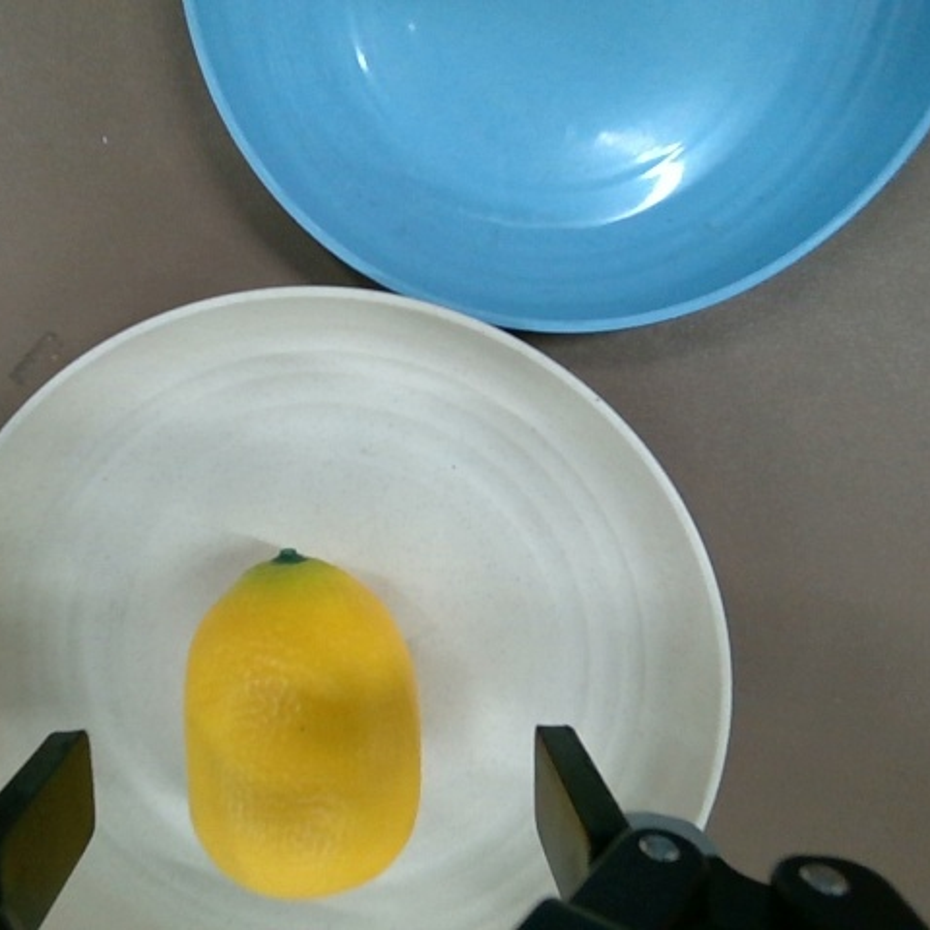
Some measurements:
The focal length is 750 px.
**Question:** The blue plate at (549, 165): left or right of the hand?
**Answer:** right

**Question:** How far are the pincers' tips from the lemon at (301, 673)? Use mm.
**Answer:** 16 millimetres

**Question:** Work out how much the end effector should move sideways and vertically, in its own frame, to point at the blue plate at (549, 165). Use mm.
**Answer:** right: 64 millimetres, then up: 138 millimetres

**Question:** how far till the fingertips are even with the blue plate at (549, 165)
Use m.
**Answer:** 0.062 metres

